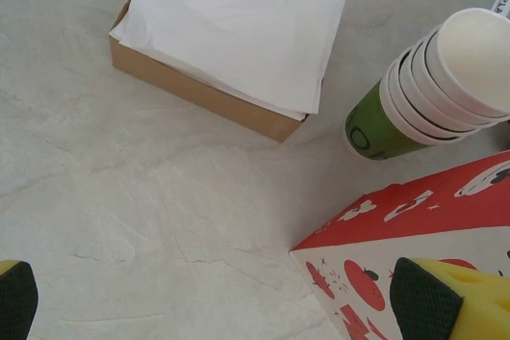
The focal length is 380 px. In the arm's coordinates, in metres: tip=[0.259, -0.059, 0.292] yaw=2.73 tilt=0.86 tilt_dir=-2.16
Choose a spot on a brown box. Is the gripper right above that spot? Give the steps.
Brown box: at (196, 91)
Spot straight below the gripper: (152, 287)
Gap right in the image ≈ 0.033 m
Gap up in the image ≈ 0.184 m
Image right, in the arm's axes = (cos(yaw), sin(yaw)) = (cos(2.73), sin(2.73)) = (-0.916, 0.400)
Image up, in the arm's axes = (-sin(yaw), cos(yaw)) = (-0.400, -0.916)
Move = gap right * image right + gap up * image up = 0.033 * (-0.916, 0.400) + 0.184 * (-0.400, -0.916) = (-0.104, -0.155) m
Goal = tip + move = (0.259, -0.059) + (-0.104, -0.155) = (0.155, -0.214) m
Distance to move = sqrt((-0.104)^2 + (-0.155)^2) = 0.187 m
Lined up (within 0.02 m)? 0.187 >= 0.02, so no
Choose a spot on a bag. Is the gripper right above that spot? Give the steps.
Bag: at (447, 232)
Spot straight below the gripper: (152, 287)
Gap right in the image ≈ 0.126 m
Gap up in the image ≈ 0.022 m
Image right, in the arm's axes = (cos(yaw), sin(yaw)) = (cos(2.73), sin(2.73)) = (-0.916, 0.400)
Image up, in the arm's axes = (-sin(yaw), cos(yaw)) = (-0.400, -0.916)
Move = gap right * image right + gap up * image up = 0.126 * (-0.916, 0.400) + 0.022 * (-0.400, -0.916) = (-0.124, 0.030) m
Goal = tip + move = (0.259, -0.059) + (-0.124, 0.030) = (0.135, -0.029) m
Distance to move = sqrt((-0.124)^2 + 0.030^2) = 0.128 m
Lined up (within 0.02 m)? 0.128 >= 0.02, so no
